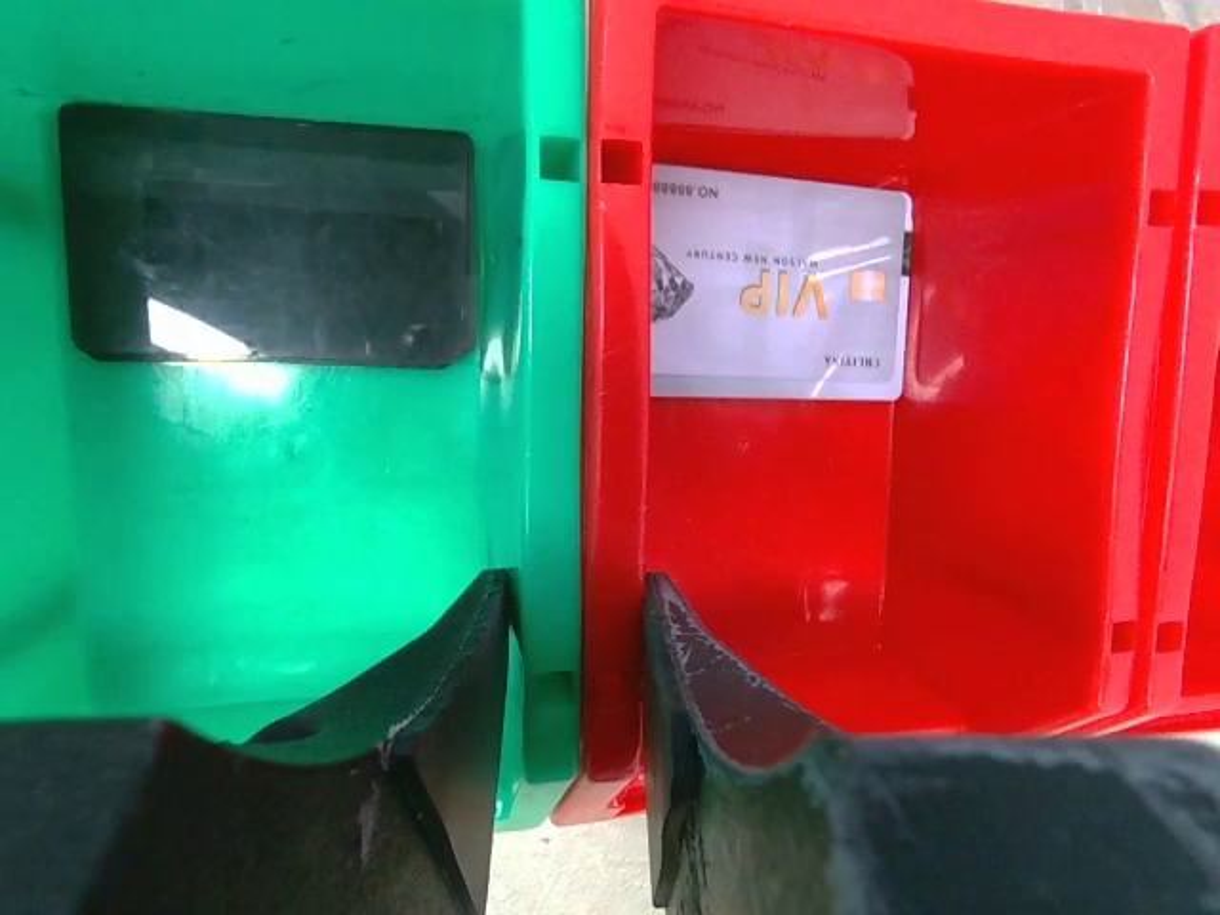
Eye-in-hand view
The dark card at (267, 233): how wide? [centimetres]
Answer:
Approx. 5.6 centimetres
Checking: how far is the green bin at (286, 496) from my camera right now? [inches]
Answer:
Approx. 7.4 inches
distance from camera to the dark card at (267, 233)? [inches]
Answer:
Approx. 6.9 inches
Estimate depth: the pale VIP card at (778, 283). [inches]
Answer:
Approx. 7.7 inches
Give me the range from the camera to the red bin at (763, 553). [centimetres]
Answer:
Approx. 21.4 centimetres
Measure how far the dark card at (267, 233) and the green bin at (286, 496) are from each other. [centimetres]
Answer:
Approx. 6.4 centimetres
